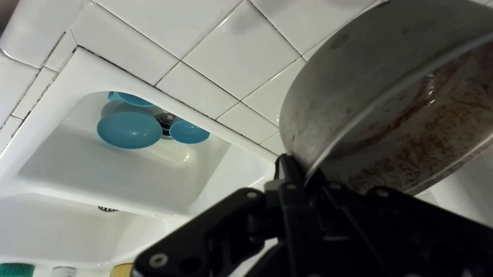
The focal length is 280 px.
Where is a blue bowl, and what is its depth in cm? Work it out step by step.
Position in the image: (129, 129)
Endpoints: (97, 130), (161, 130)
Apparent span = 161 − 97 = 64 px
Physical span ≈ 14.5 cm
Depth = focal length × physical span / apparent span = 280 × 14.5 / 64 = 63.4 cm
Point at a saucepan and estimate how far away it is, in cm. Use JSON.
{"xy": [386, 123], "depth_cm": 21.8}
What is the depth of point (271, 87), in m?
0.415
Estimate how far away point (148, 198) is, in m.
0.754
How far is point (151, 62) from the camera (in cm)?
34.9
